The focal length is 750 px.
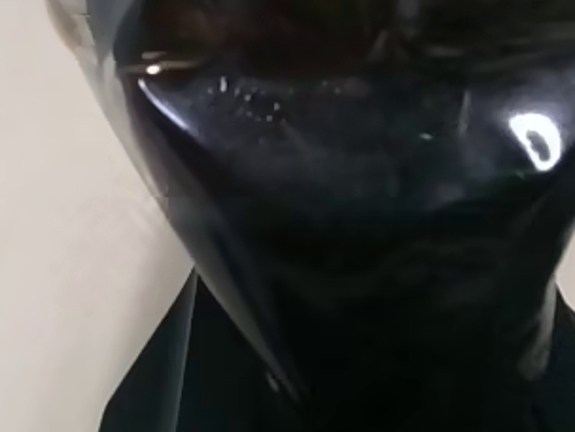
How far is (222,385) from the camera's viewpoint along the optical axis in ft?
0.22

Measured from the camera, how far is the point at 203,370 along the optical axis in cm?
6.9

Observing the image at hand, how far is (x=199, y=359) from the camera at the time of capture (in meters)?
0.07

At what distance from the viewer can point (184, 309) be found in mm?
76

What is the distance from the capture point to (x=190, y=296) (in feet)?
0.25

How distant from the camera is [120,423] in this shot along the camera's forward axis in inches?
2.62

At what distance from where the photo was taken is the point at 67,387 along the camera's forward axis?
151mm

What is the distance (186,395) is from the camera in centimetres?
6.7
